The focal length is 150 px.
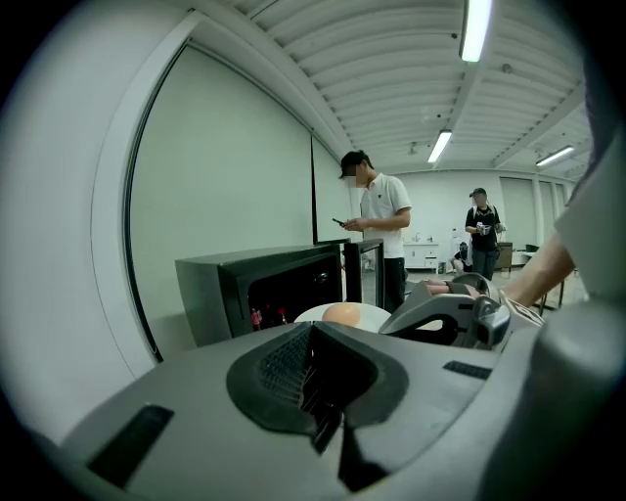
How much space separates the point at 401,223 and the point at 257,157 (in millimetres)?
1175

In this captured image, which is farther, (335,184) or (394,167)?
(394,167)

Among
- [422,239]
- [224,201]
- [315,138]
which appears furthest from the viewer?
[422,239]

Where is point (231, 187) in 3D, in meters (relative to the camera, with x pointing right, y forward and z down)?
(-0.510, 0.832, -0.394)

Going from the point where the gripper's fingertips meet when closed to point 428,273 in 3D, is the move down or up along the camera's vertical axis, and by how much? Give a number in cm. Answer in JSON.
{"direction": "down", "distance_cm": 54.1}

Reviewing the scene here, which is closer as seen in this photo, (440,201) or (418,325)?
(418,325)

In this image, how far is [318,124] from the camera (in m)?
1.669

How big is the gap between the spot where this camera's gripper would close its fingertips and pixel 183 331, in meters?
0.839

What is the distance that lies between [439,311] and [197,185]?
99.3cm

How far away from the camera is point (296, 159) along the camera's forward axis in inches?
58.36

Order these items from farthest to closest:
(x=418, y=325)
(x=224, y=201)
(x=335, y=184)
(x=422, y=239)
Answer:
(x=422, y=239), (x=335, y=184), (x=224, y=201), (x=418, y=325)

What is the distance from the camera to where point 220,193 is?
30.28 inches

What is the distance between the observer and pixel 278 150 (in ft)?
4.006

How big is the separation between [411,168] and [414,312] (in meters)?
4.575

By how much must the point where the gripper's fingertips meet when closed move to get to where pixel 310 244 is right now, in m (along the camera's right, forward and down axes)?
(-0.023, 1.676, -0.117)

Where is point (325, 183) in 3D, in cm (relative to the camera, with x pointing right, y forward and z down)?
(20.3, 211.5, -99.5)

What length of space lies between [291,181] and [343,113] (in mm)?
1559

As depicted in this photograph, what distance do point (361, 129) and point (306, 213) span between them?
199.1 centimetres

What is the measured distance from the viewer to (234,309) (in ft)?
0.576

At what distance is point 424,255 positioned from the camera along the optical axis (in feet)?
10.392

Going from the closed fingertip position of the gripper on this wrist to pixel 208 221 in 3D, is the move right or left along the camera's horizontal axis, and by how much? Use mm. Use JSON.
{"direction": "left", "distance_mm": 576}

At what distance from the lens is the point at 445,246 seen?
117.97 inches

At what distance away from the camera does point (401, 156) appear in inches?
115.25

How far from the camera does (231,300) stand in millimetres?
174

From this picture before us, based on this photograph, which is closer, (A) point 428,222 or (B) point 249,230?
(B) point 249,230

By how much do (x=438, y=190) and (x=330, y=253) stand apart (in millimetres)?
4445

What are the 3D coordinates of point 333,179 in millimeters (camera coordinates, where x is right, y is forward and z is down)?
(364, 2377, -1196)
